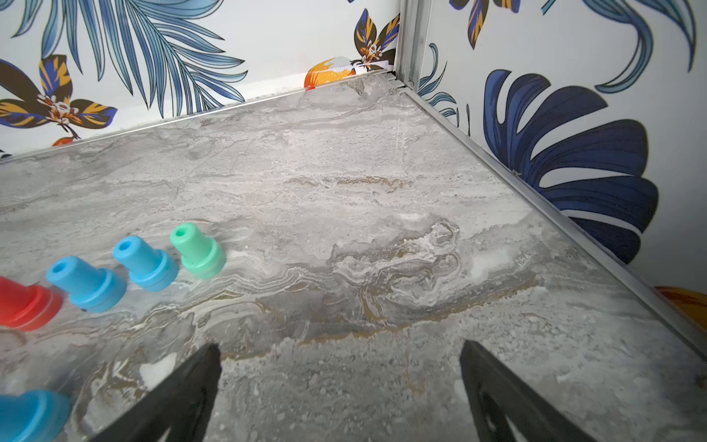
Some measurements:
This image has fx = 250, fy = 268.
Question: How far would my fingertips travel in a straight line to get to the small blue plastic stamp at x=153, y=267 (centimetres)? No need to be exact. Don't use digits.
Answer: sixteen centimetres

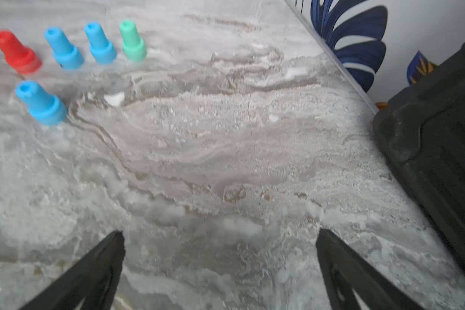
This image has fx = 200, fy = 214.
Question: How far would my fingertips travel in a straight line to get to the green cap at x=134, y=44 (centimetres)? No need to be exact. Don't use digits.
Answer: twenty-three centimetres

